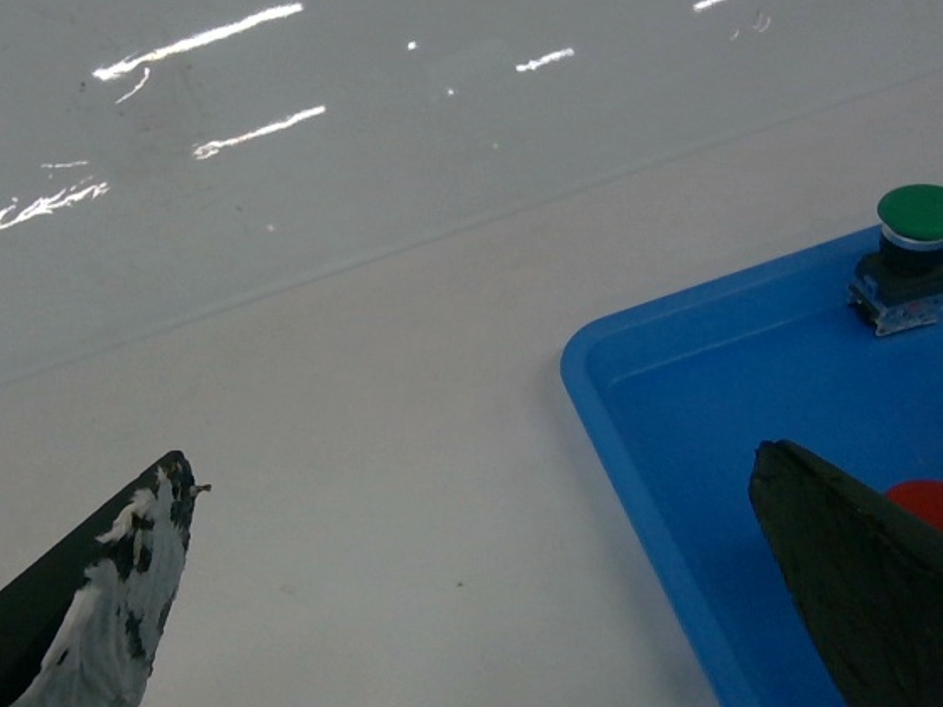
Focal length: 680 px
Would pushing the green button at column 911, row 210 toward the gripper mean moving it leftward in the camera's view?

yes

Which side edge of the image, right or left, would the green button at column 911, row 210 reach if pushed sideways along the longest route out?

left

Would the shallow blue tray at column 743, row 360 mostly fit inside a crop of the image's left half?

no

